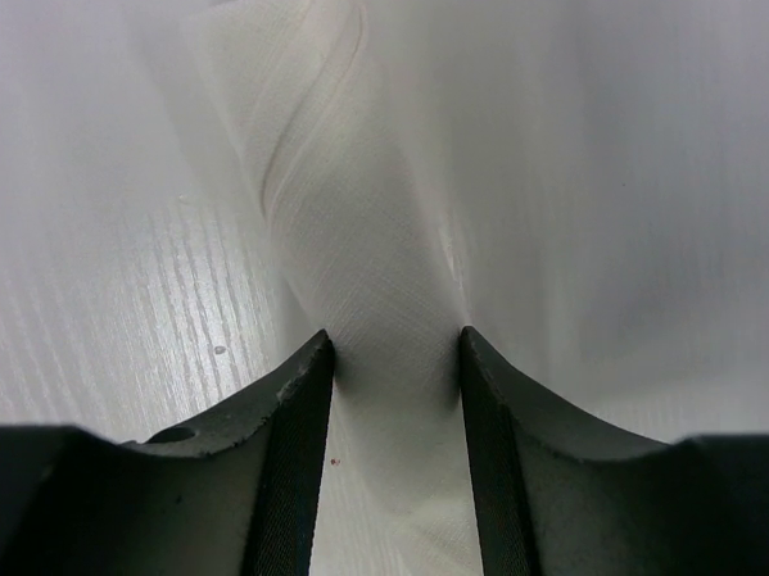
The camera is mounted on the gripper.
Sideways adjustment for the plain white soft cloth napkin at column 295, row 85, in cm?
2.7 cm to the left, more or less.
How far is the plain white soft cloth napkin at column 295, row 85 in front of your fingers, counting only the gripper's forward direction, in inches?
Around 1.9 in forward.
